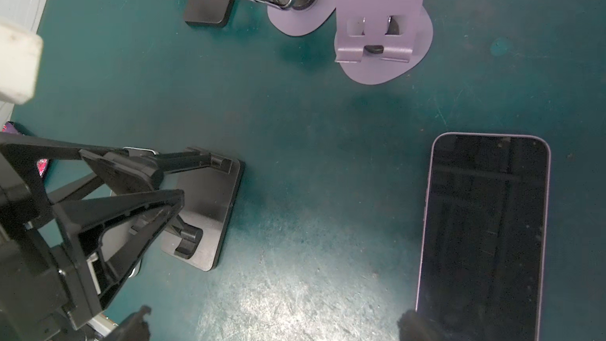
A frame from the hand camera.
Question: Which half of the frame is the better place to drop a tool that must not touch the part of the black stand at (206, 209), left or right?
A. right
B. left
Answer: A

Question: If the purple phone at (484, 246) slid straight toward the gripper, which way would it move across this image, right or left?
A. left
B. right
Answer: A

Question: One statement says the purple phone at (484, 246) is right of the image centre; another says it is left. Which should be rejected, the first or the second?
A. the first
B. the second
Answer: B

